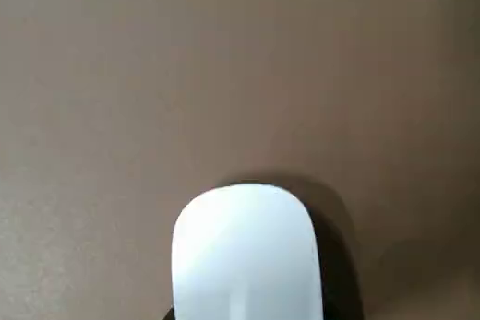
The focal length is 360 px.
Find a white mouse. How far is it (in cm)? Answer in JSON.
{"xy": [246, 278], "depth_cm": 13.9}
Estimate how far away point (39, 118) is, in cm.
14.9
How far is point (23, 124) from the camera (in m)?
0.149
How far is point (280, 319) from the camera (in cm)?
13.9
